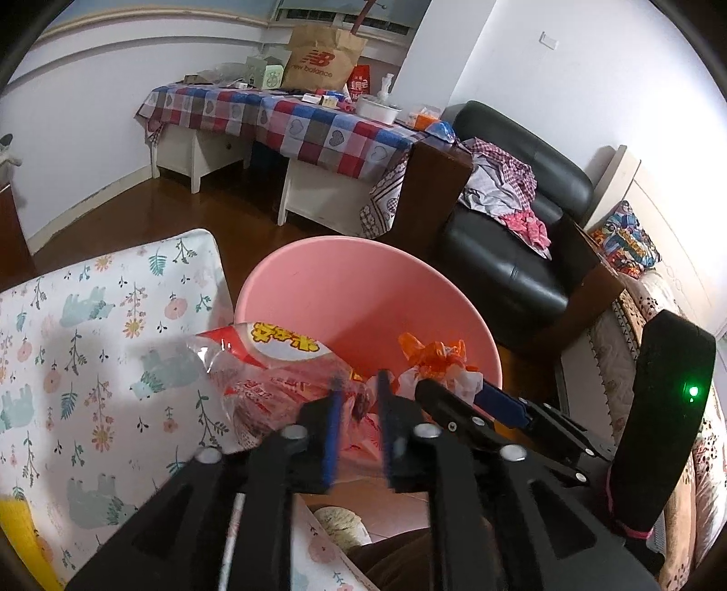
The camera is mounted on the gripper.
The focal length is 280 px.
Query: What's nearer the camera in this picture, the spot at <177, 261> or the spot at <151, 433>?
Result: spot at <151, 433>
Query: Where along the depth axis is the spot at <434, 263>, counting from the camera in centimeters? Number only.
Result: 91.8
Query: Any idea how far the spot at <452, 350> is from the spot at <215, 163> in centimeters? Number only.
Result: 147.9
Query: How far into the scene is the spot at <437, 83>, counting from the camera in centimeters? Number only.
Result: 99.3
